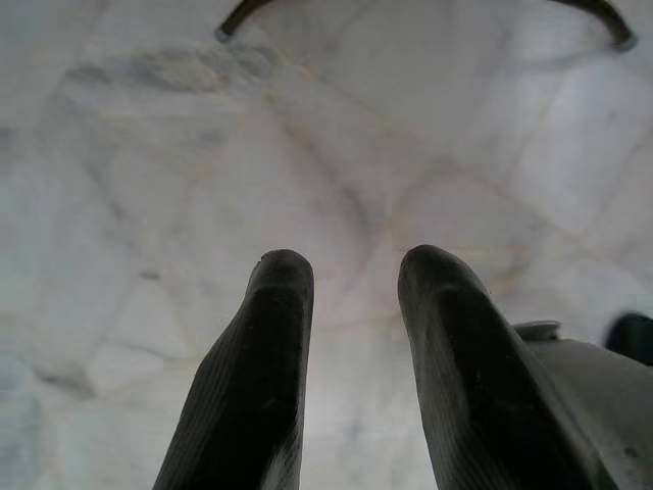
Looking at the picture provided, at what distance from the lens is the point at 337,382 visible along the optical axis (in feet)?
2.144

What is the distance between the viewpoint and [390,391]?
0.644 m

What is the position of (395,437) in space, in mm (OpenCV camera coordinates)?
(100, 297, 641)

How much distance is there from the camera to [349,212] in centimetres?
65.9

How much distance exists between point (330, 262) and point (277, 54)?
349 mm

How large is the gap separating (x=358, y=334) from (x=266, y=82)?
0.432 meters

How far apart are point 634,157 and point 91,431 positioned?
0.987m

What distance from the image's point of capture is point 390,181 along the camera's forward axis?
0.654 metres

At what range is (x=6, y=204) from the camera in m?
0.809

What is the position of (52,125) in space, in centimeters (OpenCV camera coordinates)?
(-55.1, -23.8, 81.8)

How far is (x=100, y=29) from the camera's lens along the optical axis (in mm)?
806

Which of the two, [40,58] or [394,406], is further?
[40,58]

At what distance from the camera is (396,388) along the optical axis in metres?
0.644

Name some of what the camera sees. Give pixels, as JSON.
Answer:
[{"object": "tiled floor", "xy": [154, 154]}]

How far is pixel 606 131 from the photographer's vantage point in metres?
0.620

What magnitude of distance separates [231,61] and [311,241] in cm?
32.8

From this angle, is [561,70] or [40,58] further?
[40,58]

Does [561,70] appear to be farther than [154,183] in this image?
No
